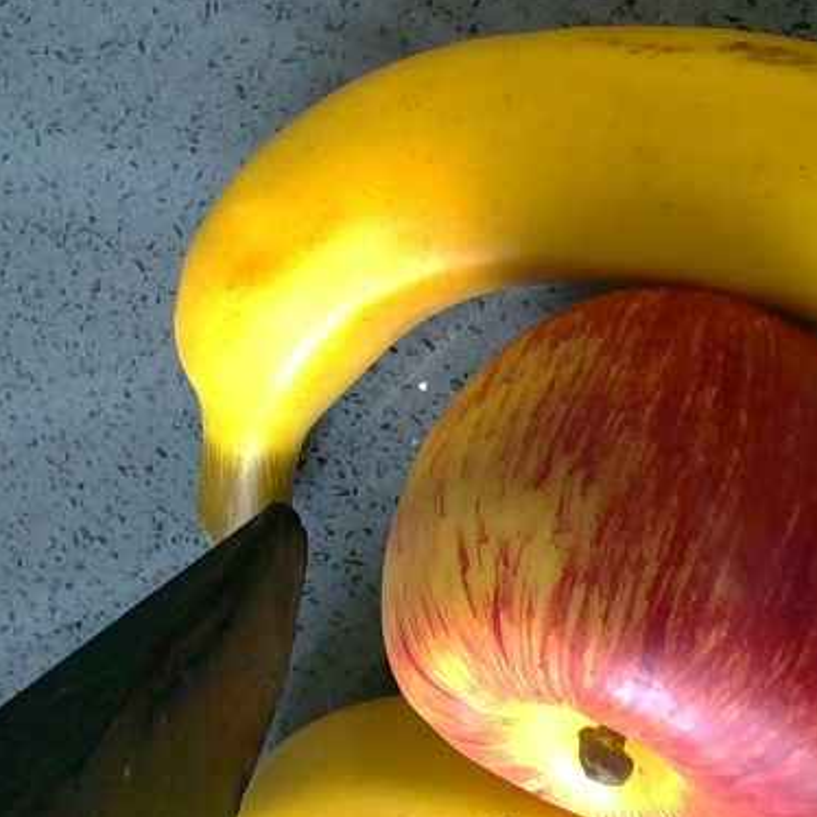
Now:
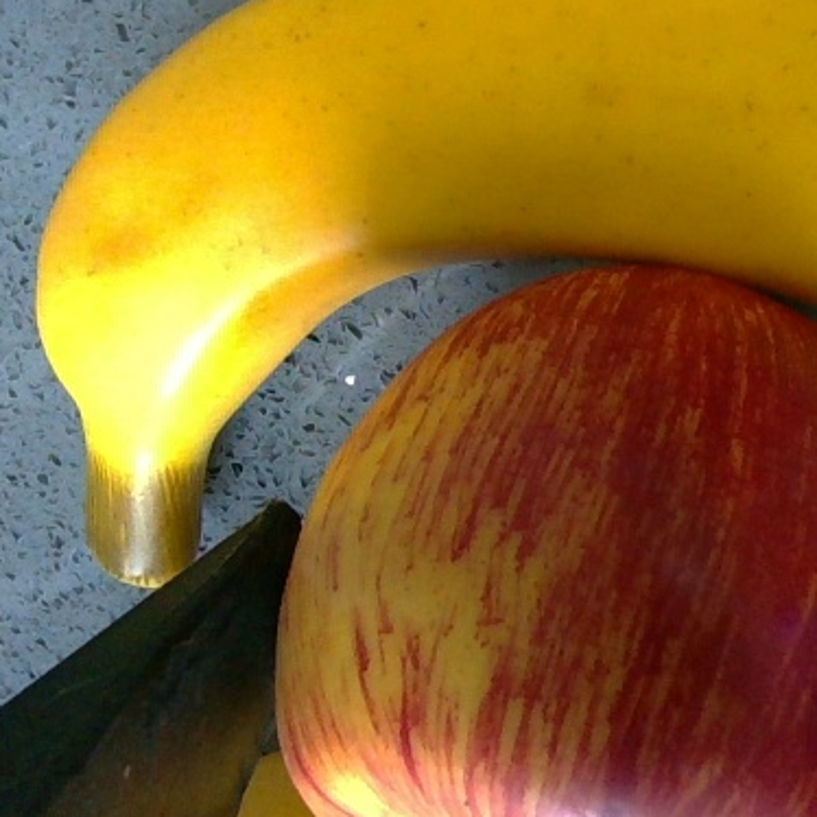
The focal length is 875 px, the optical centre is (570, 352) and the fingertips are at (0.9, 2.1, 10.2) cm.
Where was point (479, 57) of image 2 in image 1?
[552, 124]
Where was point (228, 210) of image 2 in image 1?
[346, 238]
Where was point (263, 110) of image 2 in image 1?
[379, 161]
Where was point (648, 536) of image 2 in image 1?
[677, 471]
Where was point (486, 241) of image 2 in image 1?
[550, 266]
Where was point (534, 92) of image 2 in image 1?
[594, 151]
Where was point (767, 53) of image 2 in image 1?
[774, 125]
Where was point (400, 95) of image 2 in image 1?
[489, 151]
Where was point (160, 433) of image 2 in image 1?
[268, 423]
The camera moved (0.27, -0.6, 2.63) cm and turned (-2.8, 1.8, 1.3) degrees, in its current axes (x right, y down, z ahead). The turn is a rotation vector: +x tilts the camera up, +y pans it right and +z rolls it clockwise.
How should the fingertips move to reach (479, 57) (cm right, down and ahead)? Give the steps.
Same point in image 1: (552, 124)
Lens distortion: small
Without the rotation = (552, 124) rotated by (2.8, -1.8, -1.3) degrees = (518, 78)
Parallax in x = 518 - 479 = 39 px
Pixels from centre = 518 - 570 = -52 px
Depth = (focal length * move right - pixels from centre * move ahead) / parallax = (875 * 0.27 - (-52) * 2.63) / 39 = (236.25 - (-136.76)) / 39 = 373.01 / 39 = 9.6 cm
Right of the camera = (x - centre x) * depth / focal length = (479 - 570) * 9.6 / 875 = -1.0 cm
Down from the camera = (y - centre y) * depth / focal length = (57 - 352) * 9.6 / 875 = -3.2 cm
From the fingertips = (right, down, depth) - fingertips = (-1.0, -3.2, 9.6) - (0.9, 2.1, 10.2) = (-1.9, -5.3, -0.6) cm
Would the fingertips close on that exact spot? no
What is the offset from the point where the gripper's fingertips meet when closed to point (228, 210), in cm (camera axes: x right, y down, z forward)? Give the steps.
Same point in image 1: (346, 238)
Lens distortion: small
Without the rotation = (346, 238) rotated by (2.8, -1.8, -1.3) degrees = (312, 199)
Parallax in x = 312 - 228 = 84 px
Pixels from centre = 312 - 570 = -258 px
Depth = (focal length * move right - pixels from centre * move ahead) / parallax = (875 * 0.27 - (-258) * 2.63) / 84 = (236.25 - (-678.54)) / 84 = 914.79 / 84 = 10.9 cm
Right of the camera = (x - centre x) * depth / focal length = (228 - 570) * 10.9 / 875 = -4.3 cm
Down from the camera = (y - centre y) * depth / focal length = (210 - 352) * 10.9 / 875 = -1.8 cm
From the fingertips = (right, down, depth) - fingertips = (-4.3, -1.8, 10.9) - (0.9, 2.1, 10.2) = (-5.2, -3.9, 0.7) cm
Would the fingertips close on that exact spot? no
